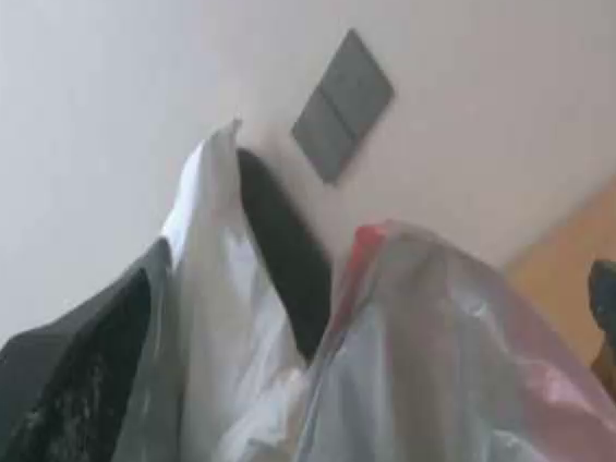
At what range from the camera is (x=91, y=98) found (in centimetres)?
117.1

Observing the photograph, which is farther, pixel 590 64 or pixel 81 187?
pixel 81 187

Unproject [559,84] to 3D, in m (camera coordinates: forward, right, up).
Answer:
(0.607, 0.290, 0.127)

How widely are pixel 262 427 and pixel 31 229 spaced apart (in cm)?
124.6

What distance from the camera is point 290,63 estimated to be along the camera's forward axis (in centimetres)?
82.9

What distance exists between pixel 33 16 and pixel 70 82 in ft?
0.451

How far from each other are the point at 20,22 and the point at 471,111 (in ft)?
3.486

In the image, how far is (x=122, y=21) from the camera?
3.379ft

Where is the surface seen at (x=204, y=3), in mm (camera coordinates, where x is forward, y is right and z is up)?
(896, -173, 282)

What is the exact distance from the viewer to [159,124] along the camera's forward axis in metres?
1.059

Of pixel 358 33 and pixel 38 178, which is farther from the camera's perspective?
pixel 38 178

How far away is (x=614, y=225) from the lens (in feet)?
1.645

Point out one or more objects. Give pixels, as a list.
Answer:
- bag (443, 446)

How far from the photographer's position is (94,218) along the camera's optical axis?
4.341 feet

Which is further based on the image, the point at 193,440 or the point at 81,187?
the point at 81,187

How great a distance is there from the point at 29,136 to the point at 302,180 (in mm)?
876

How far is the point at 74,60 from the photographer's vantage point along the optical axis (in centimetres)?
116.5

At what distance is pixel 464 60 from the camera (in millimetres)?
664
